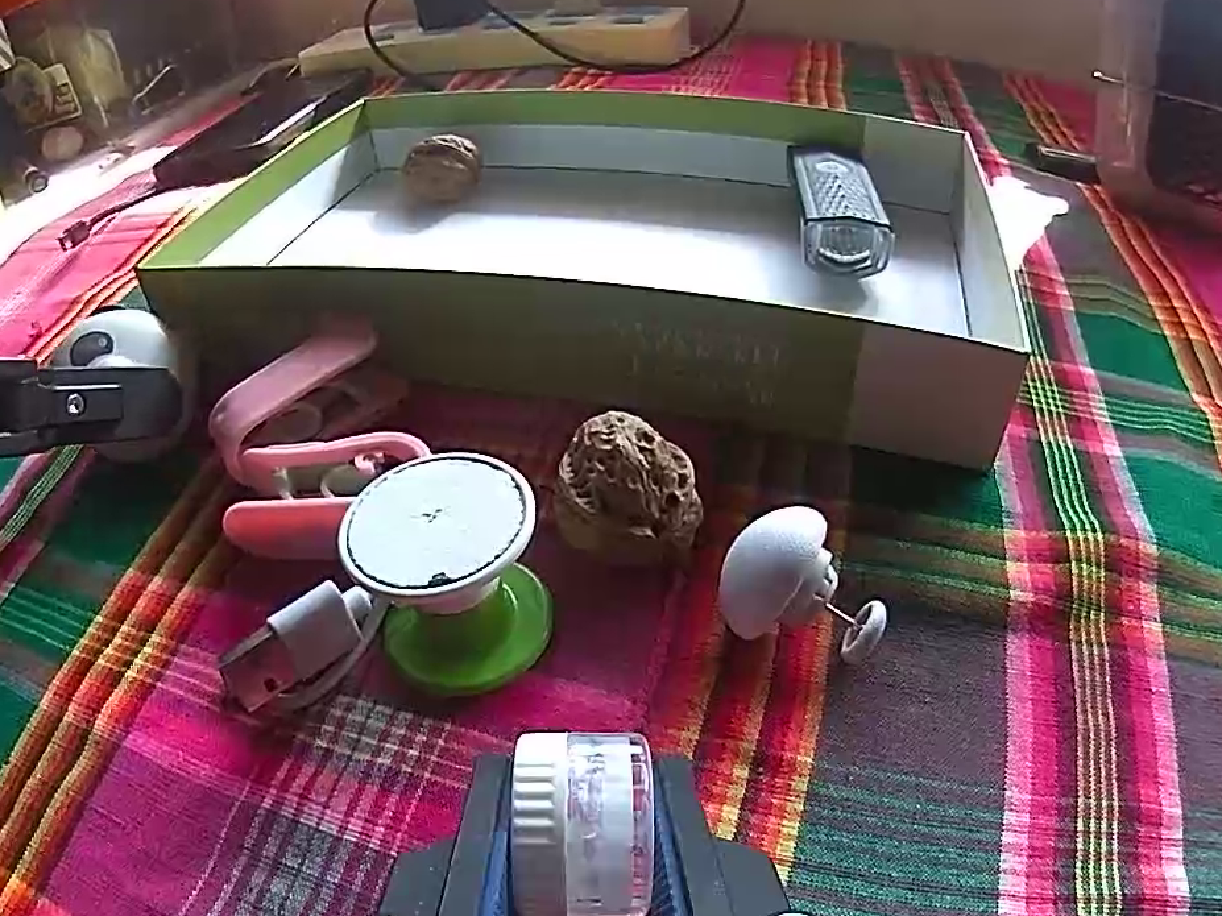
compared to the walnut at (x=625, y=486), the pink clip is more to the left in this shot.
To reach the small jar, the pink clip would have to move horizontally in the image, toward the right.
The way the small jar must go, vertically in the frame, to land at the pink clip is up.
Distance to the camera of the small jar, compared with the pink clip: closer.
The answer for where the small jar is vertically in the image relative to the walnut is down.
